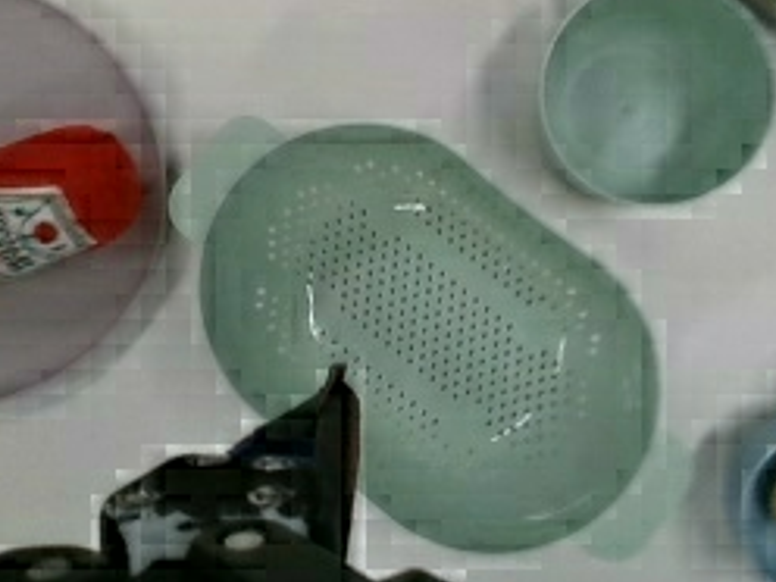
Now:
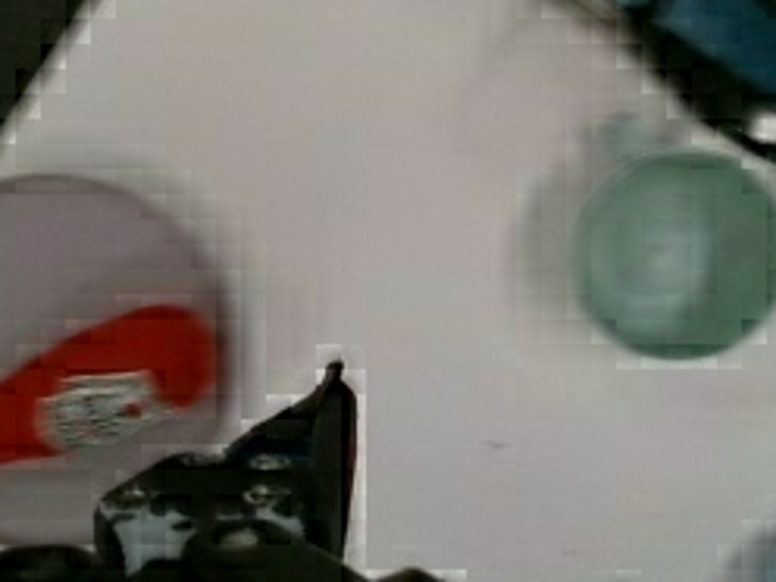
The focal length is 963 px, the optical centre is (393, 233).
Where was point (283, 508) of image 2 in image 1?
on the gripper
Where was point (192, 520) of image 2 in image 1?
on the gripper
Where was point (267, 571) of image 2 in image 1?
on the gripper
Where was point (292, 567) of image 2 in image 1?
on the gripper
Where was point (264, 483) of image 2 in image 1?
on the gripper
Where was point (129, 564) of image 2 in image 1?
on the gripper
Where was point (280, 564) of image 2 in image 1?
on the gripper
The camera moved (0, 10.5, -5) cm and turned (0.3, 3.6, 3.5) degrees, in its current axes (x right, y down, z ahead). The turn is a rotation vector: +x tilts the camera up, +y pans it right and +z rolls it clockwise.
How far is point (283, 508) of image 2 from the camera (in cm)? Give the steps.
Same point in image 1: it moves with the camera, so can't triangulate
Depth ≈ 11.0 cm
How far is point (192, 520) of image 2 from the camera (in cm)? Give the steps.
Same point in image 1: it moves with the camera, so can't triangulate
Depth ≈ 10.7 cm
